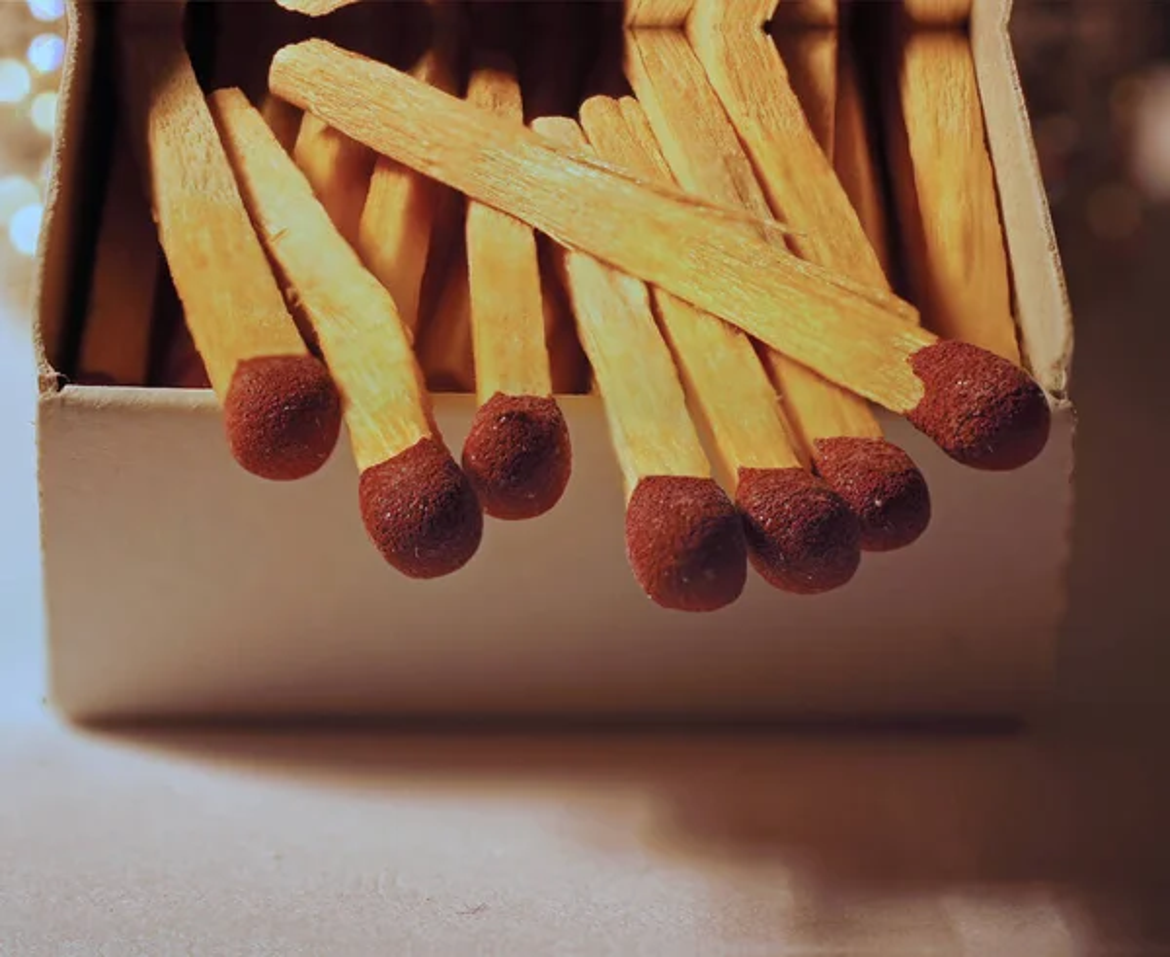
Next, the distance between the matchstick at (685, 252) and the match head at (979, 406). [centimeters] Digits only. 1.1
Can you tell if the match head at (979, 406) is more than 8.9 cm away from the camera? No
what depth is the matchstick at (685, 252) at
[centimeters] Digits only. 6.8
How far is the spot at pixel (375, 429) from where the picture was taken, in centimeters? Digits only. 6.3
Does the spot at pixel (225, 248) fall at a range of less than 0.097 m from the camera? Yes
